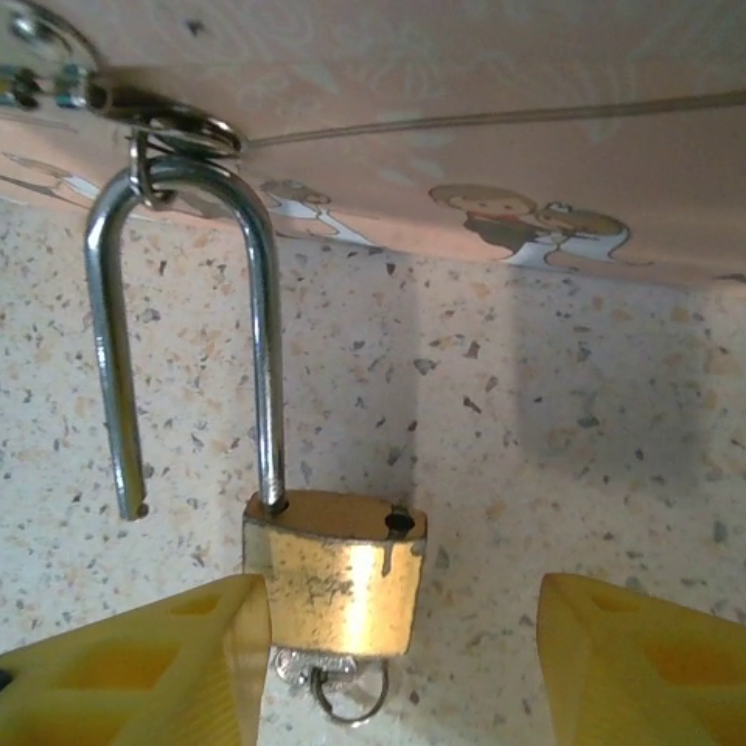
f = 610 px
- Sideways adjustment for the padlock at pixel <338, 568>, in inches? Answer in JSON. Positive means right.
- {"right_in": -0.4}
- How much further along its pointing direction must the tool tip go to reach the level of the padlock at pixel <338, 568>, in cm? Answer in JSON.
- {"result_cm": 0.5}
